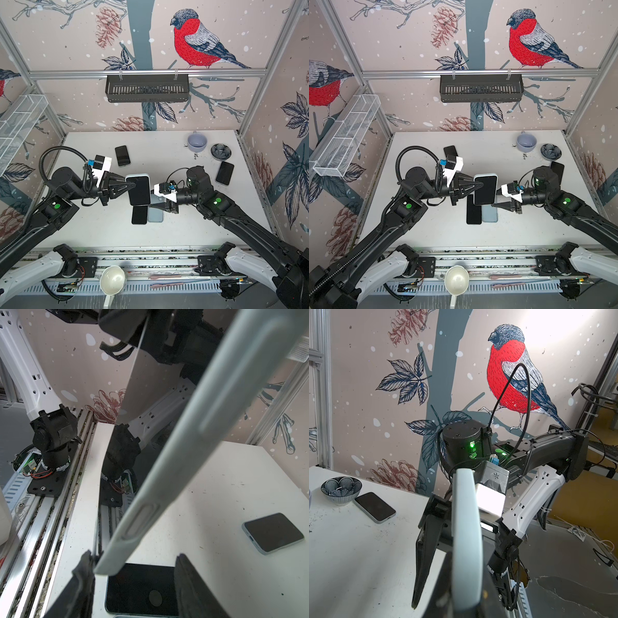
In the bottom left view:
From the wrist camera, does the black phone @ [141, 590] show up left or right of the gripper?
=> Looks like right.
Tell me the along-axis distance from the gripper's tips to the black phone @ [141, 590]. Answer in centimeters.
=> It's 11.6 cm.
